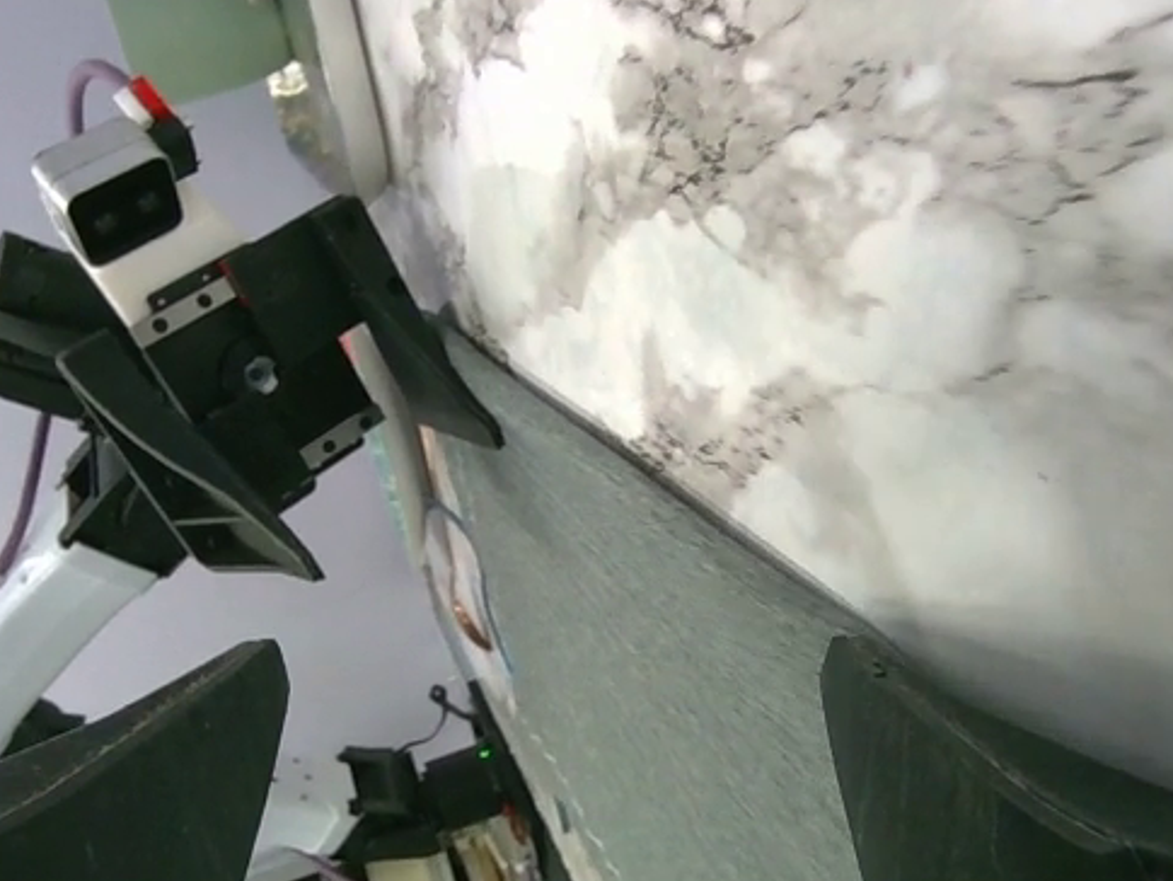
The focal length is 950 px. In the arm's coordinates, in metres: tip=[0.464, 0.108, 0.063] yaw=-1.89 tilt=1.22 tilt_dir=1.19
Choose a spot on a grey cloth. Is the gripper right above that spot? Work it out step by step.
Grey cloth: pixel (666, 649)
Going straight down, the gripper lands at: (814, 578)
Offset right in the image ≈ -0.048 m
Offset up in the image ≈ -0.078 m
Image right, in the arm's axes = (cos(yaw), sin(yaw)) = (cos(-1.89), sin(-1.89)) = (-0.314, -0.949)
Image up, in the arm's axes = (-sin(yaw), cos(yaw)) = (0.949, -0.314)
Move = offset right × image right + offset up × image up = -0.048 × (-0.314, -0.949) + (-0.078) × (0.949, -0.314) = (-0.059, 0.070) m
Goal = tip + move = (0.464, 0.108) + (-0.059, 0.070) = (0.405, 0.178) m
Length of the move = √((-0.059)² + 0.070²) = 0.092 m
Lined up (within 0.02 m)? 0.092 ≥ 0.02, so no
